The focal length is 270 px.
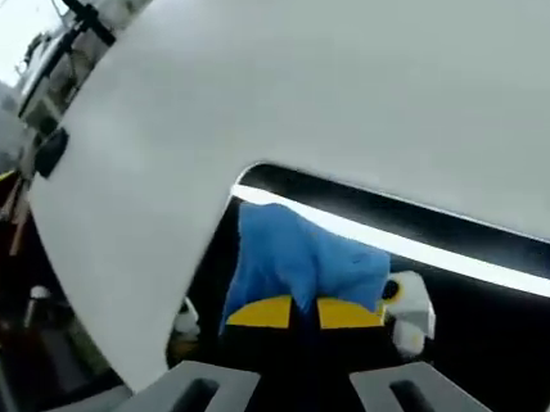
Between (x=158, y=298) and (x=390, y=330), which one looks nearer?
(x=390, y=330)

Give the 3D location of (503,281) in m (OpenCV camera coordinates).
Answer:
(0.110, 0.042, 0.095)

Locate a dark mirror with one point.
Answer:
(508, 312)

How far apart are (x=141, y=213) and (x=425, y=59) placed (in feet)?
0.843

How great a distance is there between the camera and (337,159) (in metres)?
0.158

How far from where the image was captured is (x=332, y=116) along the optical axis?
0.555ft

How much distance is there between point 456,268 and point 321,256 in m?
0.069

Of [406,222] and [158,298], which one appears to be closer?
[406,222]

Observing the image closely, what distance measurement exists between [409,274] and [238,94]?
185mm

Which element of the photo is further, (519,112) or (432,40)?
(432,40)

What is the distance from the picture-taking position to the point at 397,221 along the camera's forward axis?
0.421 ft

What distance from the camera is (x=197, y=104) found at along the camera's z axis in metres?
0.229

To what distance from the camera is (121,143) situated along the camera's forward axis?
0.871 feet

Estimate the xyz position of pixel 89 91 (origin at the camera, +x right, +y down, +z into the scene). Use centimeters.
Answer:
(-36.6, -20.8, 40.1)

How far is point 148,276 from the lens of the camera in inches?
7.39

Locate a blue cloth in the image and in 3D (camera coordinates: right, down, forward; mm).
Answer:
(297,261), at (9, 23, 111)

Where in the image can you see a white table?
[406, 81]

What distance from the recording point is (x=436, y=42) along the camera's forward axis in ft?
0.506

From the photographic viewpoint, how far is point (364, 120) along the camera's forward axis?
0.522 feet

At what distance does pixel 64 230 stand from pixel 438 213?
0.382 meters
